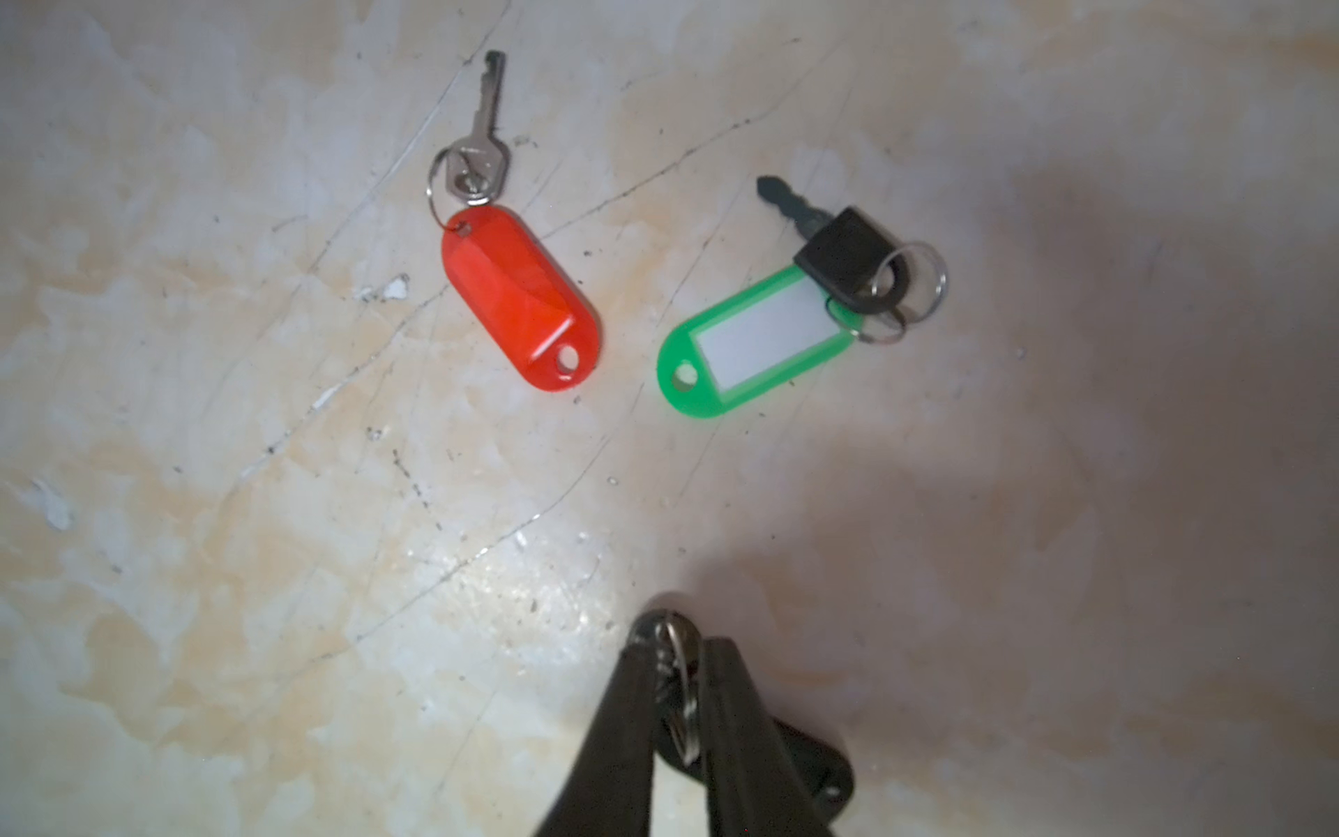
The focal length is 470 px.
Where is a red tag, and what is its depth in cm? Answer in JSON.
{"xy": [537, 318], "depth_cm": 11.3}
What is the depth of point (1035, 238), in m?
0.104
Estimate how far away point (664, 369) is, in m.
0.112
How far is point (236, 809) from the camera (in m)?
0.125
